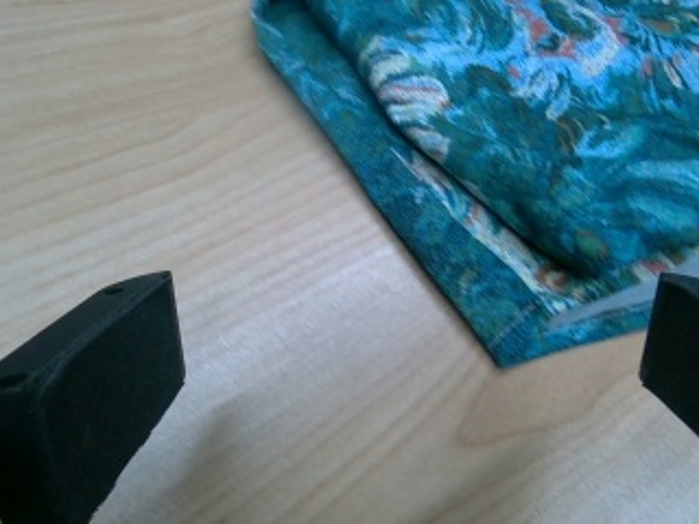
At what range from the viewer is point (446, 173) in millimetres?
155

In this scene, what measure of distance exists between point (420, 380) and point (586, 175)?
0.08 metres

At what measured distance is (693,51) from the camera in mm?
194

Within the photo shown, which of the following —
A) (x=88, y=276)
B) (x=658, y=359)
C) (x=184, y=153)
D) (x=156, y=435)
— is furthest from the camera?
(x=184, y=153)

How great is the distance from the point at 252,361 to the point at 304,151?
7.4 cm

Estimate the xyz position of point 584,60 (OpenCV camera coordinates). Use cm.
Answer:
(9.4, -8.1, 18.5)

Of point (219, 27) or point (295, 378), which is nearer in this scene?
point (295, 378)

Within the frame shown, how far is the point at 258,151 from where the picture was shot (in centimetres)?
15.6

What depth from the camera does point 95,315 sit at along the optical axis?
0.07 m

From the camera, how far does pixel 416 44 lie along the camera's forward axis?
0.17 metres

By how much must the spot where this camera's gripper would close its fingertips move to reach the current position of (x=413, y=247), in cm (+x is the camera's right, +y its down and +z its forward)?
(0.5, -1.2, 2.1)

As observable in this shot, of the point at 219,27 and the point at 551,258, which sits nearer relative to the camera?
the point at 551,258

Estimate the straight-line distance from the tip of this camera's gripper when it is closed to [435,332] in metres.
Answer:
0.02

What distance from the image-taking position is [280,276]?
0.13m

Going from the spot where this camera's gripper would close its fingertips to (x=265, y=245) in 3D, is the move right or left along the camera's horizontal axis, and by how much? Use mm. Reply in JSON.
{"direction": "left", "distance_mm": 37}

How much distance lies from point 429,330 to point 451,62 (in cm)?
10.8

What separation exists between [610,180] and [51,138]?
0.559 ft

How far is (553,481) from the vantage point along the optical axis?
0.10 meters

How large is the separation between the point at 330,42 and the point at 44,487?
0.573ft

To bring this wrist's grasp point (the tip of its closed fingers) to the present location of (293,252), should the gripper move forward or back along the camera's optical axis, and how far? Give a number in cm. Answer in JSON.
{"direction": "forward", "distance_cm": 2.2}

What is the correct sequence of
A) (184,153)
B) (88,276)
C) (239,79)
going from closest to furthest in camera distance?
1. (88,276)
2. (184,153)
3. (239,79)

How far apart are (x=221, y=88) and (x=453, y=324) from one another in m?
0.12

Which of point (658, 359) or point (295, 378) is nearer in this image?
point (658, 359)

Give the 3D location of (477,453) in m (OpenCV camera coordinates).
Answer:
(0.029, 0.044, 0.108)

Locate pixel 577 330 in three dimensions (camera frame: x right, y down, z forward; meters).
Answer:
(0.062, 0.019, 0.126)

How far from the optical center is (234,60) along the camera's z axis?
18.2 centimetres

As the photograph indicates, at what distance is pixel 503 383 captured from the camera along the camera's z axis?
0.12 meters
